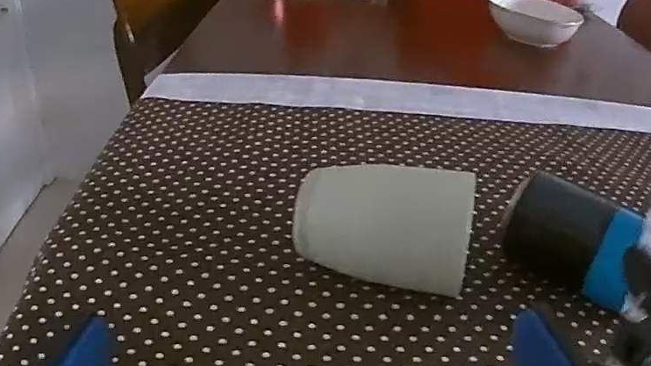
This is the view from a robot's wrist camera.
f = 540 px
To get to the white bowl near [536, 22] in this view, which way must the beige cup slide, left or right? right
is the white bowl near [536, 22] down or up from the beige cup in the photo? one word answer up
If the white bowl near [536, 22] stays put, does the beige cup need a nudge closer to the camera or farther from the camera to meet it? farther
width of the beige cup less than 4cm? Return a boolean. false
